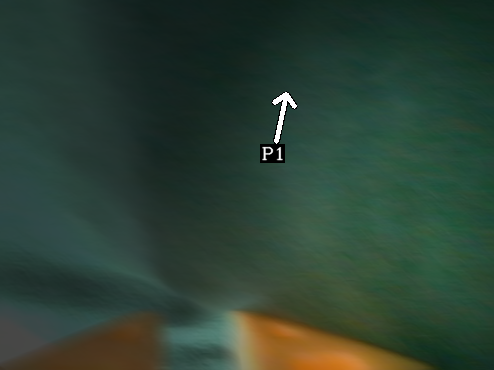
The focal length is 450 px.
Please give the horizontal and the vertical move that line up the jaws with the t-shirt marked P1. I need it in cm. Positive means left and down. (-1.2, -5.3)
